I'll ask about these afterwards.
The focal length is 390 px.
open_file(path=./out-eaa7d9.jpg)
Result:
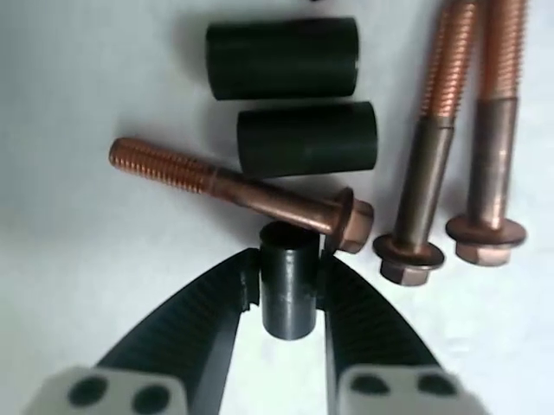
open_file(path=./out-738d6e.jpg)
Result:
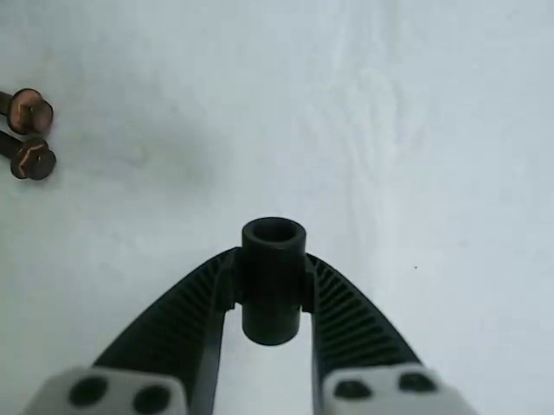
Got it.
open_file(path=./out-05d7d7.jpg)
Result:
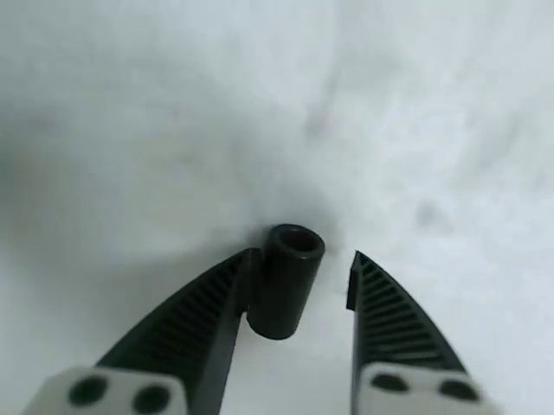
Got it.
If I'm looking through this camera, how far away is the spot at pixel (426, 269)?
Approx. 13.3 cm
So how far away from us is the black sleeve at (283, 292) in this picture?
Approx. 12.1 cm
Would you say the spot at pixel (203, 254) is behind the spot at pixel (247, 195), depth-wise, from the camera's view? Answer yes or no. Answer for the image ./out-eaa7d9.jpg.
Yes
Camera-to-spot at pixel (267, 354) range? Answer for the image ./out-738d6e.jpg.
Approx. 21.1 cm
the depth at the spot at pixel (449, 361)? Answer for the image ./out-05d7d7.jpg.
Approx. 8.4 cm
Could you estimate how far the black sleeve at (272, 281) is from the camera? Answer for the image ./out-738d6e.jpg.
Approx. 11.9 cm
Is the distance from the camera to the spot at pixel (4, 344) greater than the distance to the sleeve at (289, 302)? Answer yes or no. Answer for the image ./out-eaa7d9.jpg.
Yes
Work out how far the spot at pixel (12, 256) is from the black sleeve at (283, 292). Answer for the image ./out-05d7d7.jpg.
Approx. 9.0 cm
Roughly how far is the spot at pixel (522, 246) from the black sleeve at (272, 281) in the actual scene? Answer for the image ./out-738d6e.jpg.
Approx. 14.1 cm
